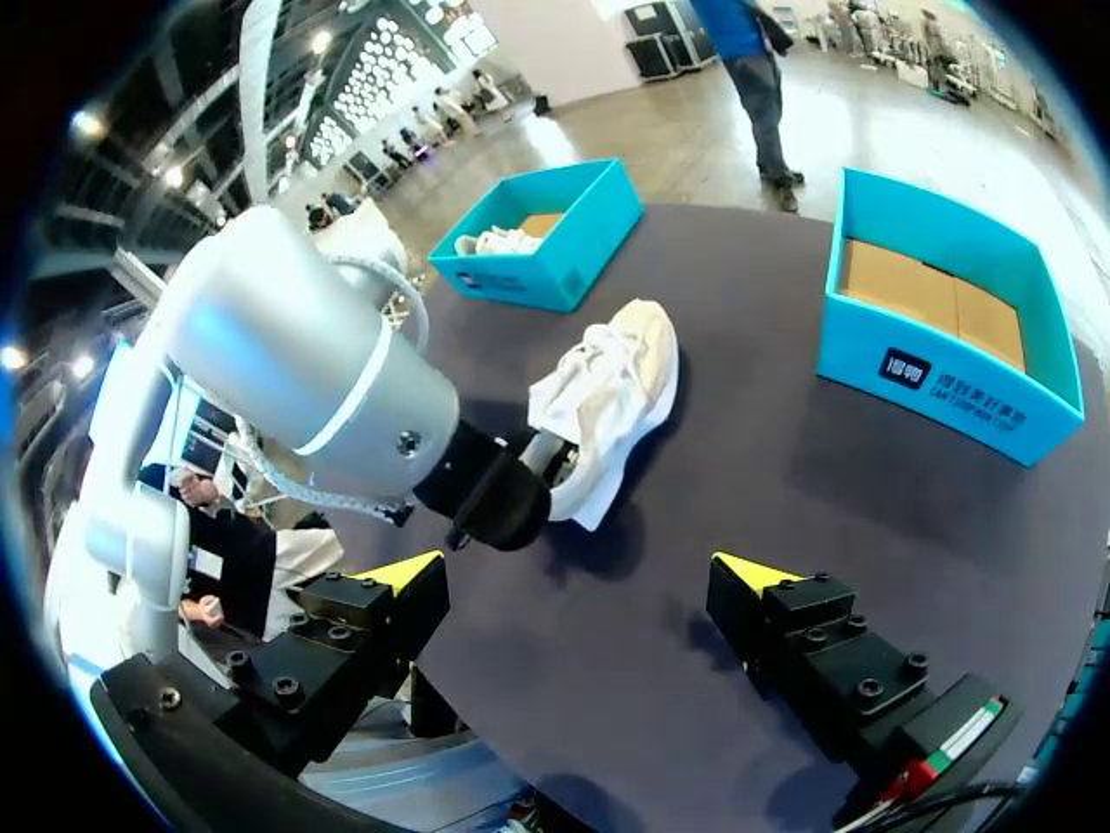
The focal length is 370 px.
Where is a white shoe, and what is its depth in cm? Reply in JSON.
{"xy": [609, 387], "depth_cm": 39.0}
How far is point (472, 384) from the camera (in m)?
0.66
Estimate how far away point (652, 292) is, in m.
0.56
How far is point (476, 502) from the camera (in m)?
0.26
